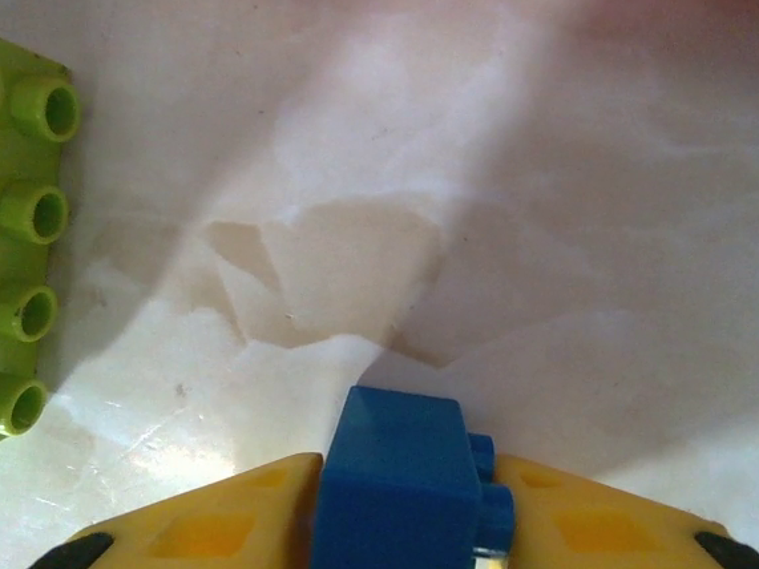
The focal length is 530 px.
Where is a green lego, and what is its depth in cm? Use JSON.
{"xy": [16, 237], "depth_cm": 7.7}
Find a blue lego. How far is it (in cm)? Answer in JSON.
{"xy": [390, 456], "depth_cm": 6.9}
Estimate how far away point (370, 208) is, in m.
0.088
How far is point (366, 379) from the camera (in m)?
0.092
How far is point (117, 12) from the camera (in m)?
0.084
